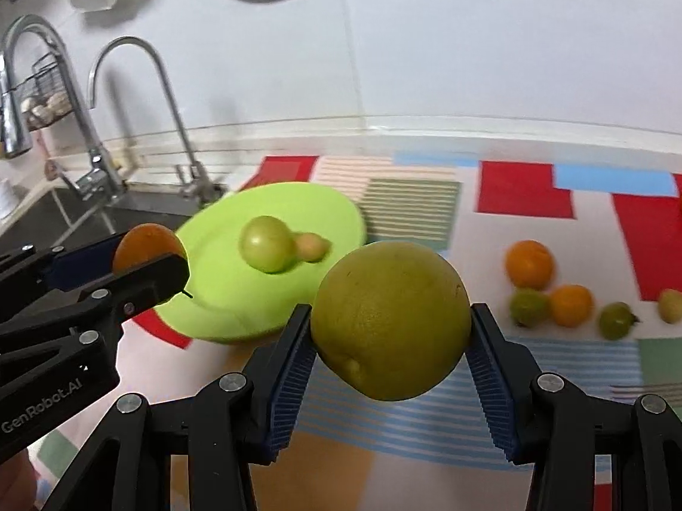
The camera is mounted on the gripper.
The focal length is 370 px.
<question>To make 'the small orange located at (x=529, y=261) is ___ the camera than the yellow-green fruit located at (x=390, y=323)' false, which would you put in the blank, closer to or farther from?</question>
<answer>closer to</answer>
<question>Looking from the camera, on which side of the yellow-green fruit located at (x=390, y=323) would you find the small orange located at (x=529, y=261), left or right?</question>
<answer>right</answer>
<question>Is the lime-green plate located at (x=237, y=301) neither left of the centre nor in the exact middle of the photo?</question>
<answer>no</answer>
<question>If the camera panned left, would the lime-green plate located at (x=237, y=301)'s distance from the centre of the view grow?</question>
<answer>no</answer>
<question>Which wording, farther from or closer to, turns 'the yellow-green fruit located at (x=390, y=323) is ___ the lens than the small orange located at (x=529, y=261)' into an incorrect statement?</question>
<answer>farther from</answer>
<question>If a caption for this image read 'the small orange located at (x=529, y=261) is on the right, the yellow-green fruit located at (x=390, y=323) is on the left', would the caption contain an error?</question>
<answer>no</answer>
